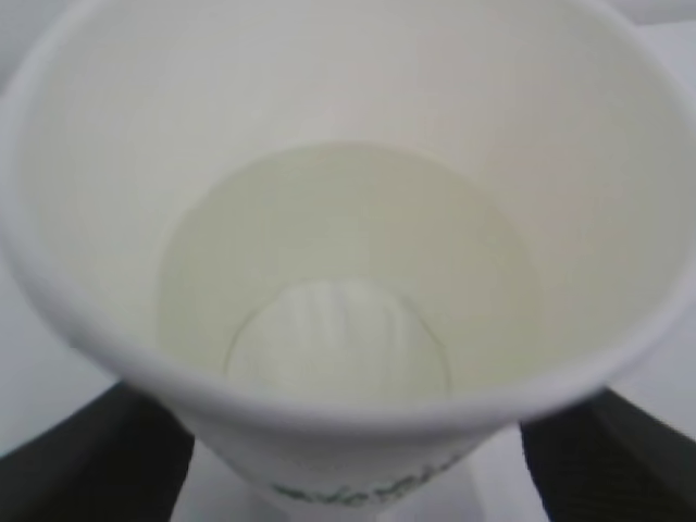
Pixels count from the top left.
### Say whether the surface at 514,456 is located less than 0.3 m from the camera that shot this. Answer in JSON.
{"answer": true}

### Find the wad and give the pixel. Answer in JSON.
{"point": null}

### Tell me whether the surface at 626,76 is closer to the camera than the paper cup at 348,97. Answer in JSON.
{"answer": true}

